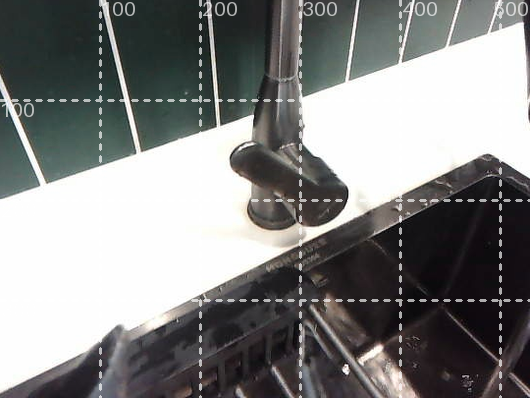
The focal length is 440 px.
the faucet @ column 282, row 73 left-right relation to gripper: Right
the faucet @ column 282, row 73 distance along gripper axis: 24 centimetres
